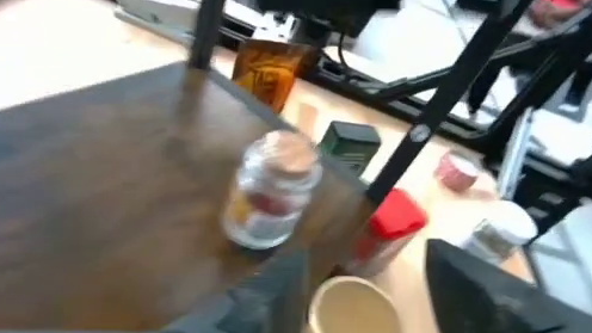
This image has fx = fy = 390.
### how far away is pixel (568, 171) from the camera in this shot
718 mm.

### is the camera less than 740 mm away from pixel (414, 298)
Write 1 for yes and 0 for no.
1

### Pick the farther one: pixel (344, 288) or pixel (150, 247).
Pixel (344, 288).

